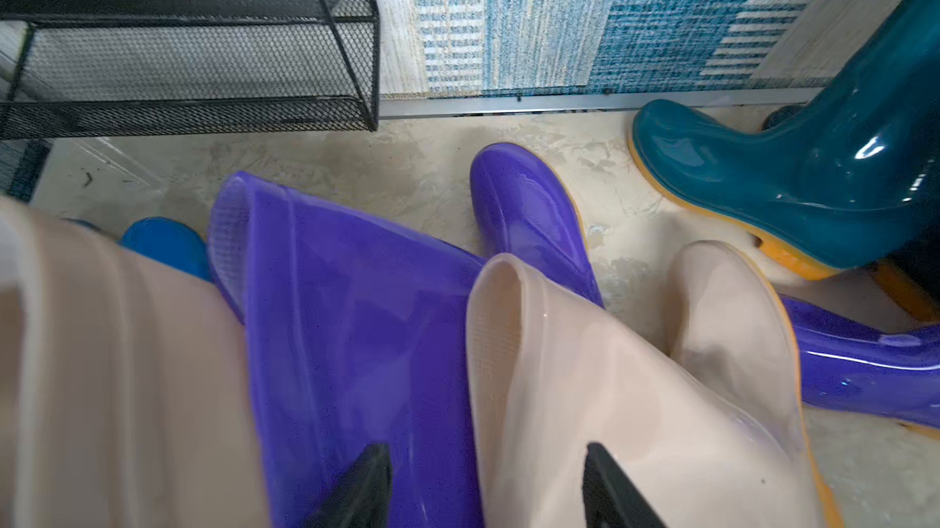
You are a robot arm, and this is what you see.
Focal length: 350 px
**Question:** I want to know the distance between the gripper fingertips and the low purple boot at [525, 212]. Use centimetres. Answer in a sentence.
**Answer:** From the fingertips, the distance to the low purple boot at [525, 212] comes to 21.3 centimeters.

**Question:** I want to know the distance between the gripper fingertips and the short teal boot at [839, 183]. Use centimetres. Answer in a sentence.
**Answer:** From the fingertips, the distance to the short teal boot at [839, 183] comes to 35.6 centimeters.

